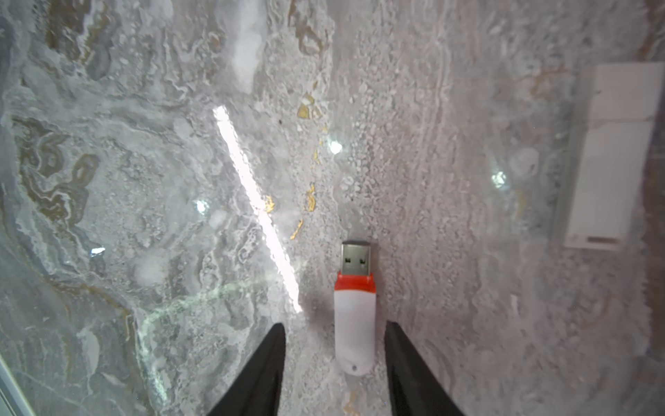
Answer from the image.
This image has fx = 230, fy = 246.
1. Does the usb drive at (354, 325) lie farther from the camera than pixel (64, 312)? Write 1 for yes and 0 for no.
0
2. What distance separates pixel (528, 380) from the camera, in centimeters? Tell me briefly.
In camera coordinates, pixel (528, 380) has a depth of 9.8 cm.
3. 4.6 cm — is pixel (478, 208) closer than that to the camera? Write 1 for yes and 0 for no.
0
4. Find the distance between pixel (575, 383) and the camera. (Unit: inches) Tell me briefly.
Pixel (575, 383) is at a depth of 3.8 in.
